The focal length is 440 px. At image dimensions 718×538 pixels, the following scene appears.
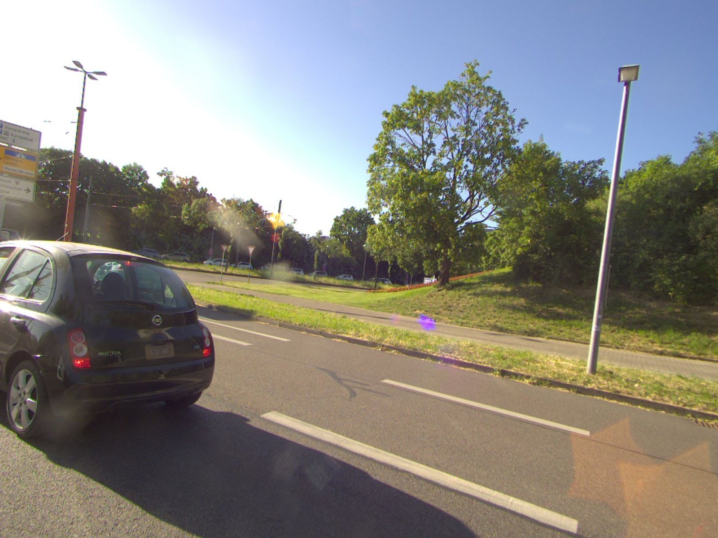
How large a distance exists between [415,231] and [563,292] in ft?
22.9

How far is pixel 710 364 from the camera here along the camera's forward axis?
1294cm

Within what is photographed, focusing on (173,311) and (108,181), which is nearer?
(173,311)

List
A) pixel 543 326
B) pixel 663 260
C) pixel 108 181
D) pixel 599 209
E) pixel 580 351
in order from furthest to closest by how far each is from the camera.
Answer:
pixel 108 181 > pixel 599 209 > pixel 663 260 > pixel 543 326 > pixel 580 351

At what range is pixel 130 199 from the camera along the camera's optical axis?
65.2 m

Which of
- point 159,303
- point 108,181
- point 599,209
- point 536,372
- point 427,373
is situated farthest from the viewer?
point 108,181

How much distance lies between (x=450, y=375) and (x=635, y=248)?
584 inches

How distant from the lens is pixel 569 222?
22.9m

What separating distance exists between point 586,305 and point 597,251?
122 inches

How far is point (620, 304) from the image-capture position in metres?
18.1

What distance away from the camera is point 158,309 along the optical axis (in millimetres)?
3801

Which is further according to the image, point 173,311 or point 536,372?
point 536,372

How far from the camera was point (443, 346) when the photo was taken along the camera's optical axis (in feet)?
36.0

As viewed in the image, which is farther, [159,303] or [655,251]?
[655,251]

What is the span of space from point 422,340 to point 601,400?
4.53 meters

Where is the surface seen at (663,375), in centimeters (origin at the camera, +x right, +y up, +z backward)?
(663, -225, -1005)

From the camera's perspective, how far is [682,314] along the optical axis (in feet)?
55.3

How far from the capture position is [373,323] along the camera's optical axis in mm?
15459

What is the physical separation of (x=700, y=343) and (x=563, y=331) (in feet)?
12.6

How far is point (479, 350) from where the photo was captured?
37.0ft

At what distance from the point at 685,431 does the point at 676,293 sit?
12764 millimetres

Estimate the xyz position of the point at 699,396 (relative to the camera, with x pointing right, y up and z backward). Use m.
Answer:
(6.30, -2.28, -8.55)

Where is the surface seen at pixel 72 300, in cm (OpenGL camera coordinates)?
(-227, -24, -338)
